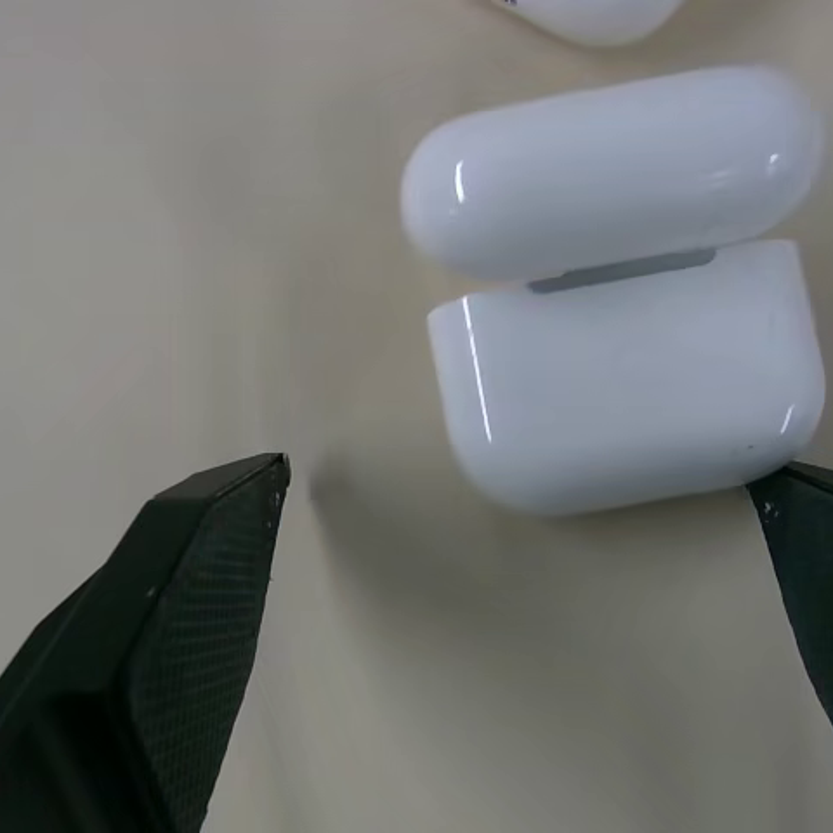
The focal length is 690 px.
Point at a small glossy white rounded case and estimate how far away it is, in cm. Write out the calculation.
Pixel: (637, 377)
Edges: (597, 91), (671, 496)
Size in the image = √((671 - 597)² + (496 - 91)²) = 412 px
Real size ≈ 5.0 cm
Distance from the camera = focal length × real size / size in the image = 690 × 5.0 / 412 = 8.4 cm
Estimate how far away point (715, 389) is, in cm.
8.4
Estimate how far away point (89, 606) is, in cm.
6.1
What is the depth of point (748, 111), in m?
0.073
